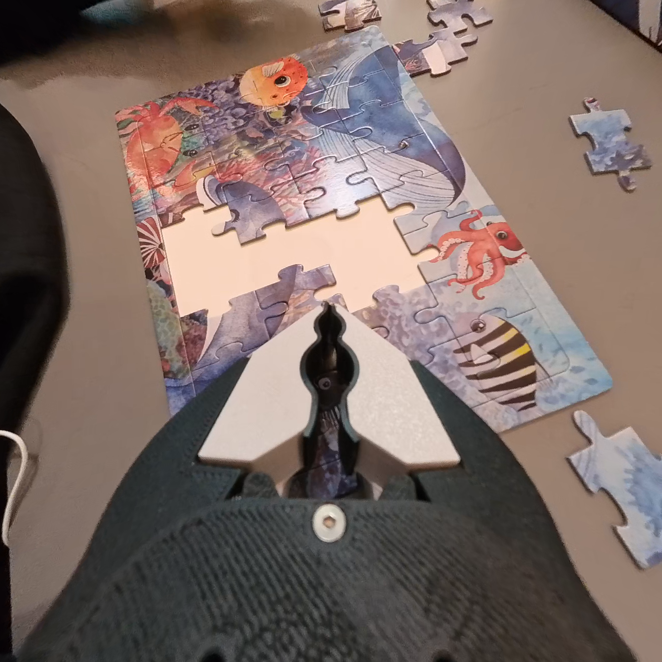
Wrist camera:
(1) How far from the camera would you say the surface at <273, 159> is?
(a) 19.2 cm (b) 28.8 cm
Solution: a
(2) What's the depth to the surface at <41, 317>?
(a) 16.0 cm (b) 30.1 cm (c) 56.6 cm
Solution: a
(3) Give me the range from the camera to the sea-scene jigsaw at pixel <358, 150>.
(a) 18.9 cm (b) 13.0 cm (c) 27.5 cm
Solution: a
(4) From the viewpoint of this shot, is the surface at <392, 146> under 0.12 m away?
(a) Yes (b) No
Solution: b
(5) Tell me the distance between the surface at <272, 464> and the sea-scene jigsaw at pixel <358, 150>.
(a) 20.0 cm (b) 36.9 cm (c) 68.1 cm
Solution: a
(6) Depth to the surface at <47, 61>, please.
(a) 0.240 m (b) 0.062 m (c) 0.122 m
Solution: a
